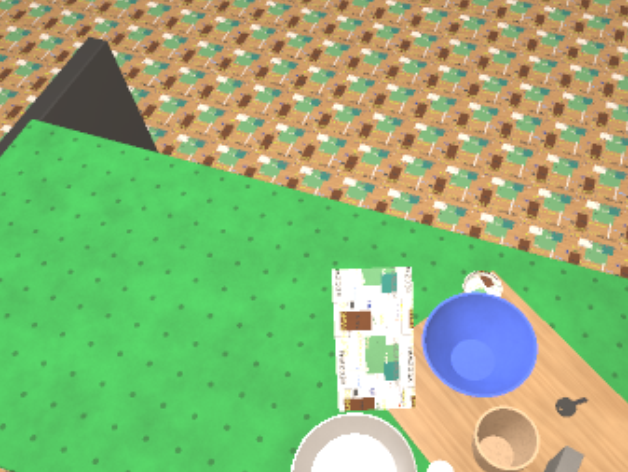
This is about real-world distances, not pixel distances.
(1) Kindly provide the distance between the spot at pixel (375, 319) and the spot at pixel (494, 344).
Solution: 182 mm
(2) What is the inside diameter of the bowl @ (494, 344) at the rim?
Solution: 143 mm
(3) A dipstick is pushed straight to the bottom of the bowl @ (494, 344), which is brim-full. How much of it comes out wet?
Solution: 59 mm
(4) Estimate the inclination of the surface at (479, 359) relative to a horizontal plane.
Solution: 0°
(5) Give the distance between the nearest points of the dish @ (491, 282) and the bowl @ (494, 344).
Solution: 34 mm
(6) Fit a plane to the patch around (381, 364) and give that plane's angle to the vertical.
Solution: 49°
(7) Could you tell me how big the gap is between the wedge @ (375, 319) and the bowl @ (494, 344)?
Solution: 11 mm
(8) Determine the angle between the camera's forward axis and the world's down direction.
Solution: 35°
